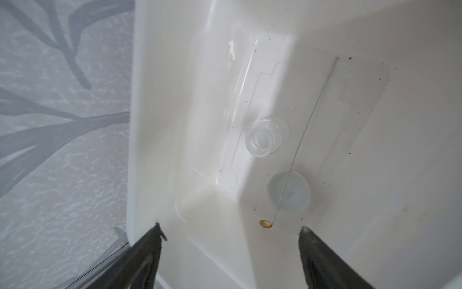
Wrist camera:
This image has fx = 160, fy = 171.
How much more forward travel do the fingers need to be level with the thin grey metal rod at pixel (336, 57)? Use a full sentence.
The approach depth from the fingertips to the thin grey metal rod at pixel (336, 57) is about 16.8 cm.
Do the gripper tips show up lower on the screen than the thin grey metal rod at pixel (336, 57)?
Yep.
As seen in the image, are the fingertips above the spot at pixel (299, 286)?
Yep.
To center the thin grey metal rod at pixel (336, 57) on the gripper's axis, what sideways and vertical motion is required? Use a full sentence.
The sideways and vertical offset from the gripper's axis to the thin grey metal rod at pixel (336, 57) is 13.8 cm right and 8.7 cm up.
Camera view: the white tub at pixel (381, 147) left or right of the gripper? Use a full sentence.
The white tub at pixel (381, 147) is positioned to the gripper's right.
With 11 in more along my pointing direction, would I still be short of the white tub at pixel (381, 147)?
nope
